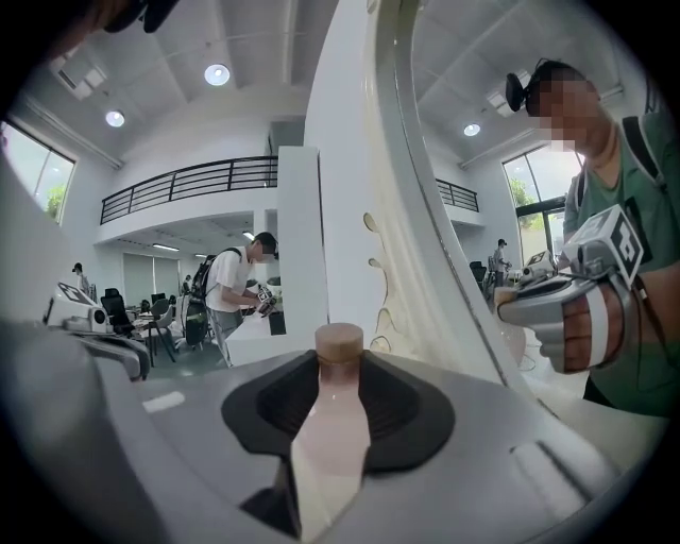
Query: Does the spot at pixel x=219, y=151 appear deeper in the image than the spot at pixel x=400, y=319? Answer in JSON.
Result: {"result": true}
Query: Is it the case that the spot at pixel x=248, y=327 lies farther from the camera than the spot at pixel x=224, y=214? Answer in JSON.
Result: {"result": false}
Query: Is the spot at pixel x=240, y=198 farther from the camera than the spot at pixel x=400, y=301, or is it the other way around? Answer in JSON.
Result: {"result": "spot at pixel x=240, y=198"}
